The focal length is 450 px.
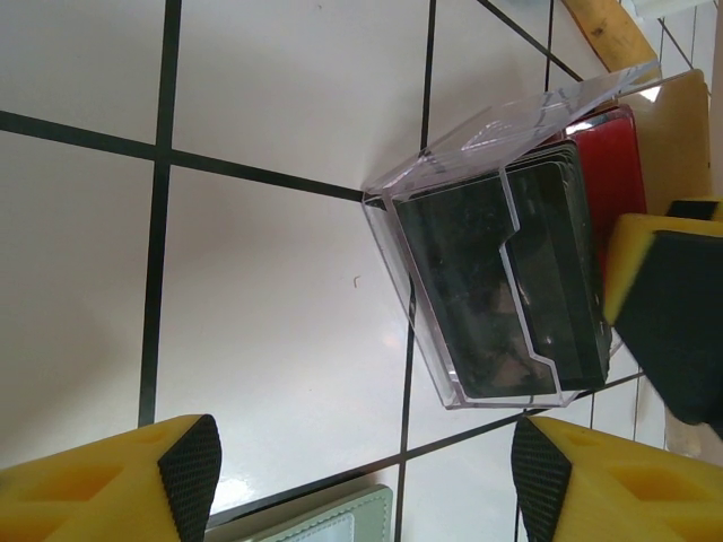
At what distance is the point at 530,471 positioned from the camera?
84 mm

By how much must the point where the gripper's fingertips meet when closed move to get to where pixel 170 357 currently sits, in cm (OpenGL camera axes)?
(-5.1, 1.2, -2.3)

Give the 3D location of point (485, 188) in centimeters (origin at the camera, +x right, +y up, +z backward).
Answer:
(3.8, 2.6, -13.5)

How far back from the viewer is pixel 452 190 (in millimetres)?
140

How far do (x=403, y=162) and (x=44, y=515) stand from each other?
0.148m

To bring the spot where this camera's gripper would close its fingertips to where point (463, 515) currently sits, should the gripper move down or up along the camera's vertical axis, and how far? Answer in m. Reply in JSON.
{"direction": "down", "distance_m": 0.081}

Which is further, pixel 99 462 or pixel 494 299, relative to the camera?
pixel 494 299

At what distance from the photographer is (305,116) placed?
141 millimetres

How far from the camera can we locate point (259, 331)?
0.134 metres

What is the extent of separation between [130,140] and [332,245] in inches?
2.65

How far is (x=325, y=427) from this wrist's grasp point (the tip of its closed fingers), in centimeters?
6.3

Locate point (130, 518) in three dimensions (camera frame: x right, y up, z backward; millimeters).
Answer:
(-32, -34, -61)

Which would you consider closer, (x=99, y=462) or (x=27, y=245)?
(x=99, y=462)

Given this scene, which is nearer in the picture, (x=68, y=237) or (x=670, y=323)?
(x=68, y=237)

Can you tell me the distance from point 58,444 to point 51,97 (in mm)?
77

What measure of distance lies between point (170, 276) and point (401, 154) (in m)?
0.097

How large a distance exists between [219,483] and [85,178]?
0.089 metres

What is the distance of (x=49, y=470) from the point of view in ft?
0.223

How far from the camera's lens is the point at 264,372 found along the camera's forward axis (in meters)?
0.135

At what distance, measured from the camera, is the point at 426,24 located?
6.95 inches

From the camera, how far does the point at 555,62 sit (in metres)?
0.250

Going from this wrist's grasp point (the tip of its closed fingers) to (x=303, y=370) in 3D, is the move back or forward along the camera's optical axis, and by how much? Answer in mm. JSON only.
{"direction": "forward", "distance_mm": 51}

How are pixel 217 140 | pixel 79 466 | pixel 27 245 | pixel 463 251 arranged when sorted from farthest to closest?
pixel 463 251 → pixel 217 140 → pixel 27 245 → pixel 79 466

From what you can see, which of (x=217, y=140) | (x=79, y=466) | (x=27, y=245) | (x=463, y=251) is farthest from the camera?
(x=463, y=251)

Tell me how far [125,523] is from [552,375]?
0.133 m

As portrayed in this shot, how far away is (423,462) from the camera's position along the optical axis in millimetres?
189

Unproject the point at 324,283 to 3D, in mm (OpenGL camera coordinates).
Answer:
(-12, -3, -149)
